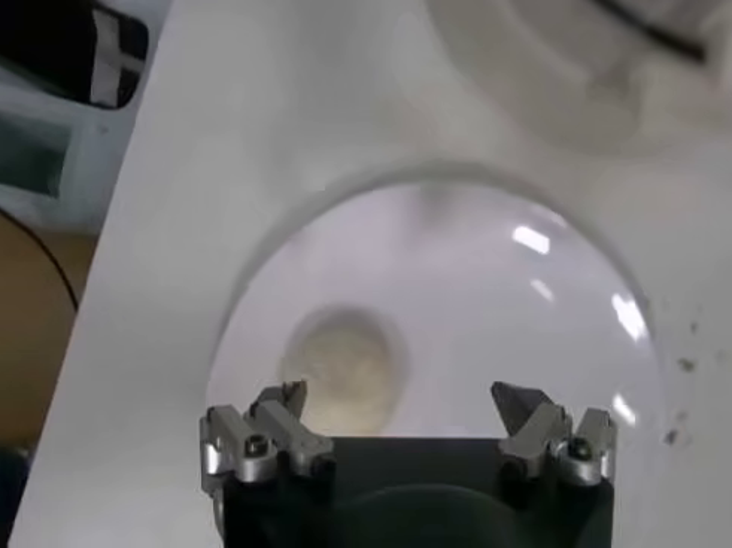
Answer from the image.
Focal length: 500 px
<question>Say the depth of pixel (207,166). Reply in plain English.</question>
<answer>Seen from the camera, pixel (207,166) lies at a depth of 35.0 cm.</answer>
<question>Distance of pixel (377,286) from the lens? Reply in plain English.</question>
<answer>Relative to the camera, pixel (377,286) sits at a depth of 34.7 cm.</answer>
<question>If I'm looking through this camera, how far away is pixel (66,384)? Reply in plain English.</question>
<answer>The camera is separated from pixel (66,384) by 32.8 cm.</answer>
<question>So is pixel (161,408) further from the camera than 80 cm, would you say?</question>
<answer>no</answer>
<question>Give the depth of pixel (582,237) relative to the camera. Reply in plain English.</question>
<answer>Seen from the camera, pixel (582,237) lies at a depth of 35.2 cm.</answer>
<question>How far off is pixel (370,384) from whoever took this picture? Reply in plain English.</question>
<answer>Pixel (370,384) has a depth from the camera of 34.4 cm.</answer>
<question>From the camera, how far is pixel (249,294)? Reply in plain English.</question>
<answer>From the viewpoint of this photo, pixel (249,294) is 32.7 cm away.</answer>
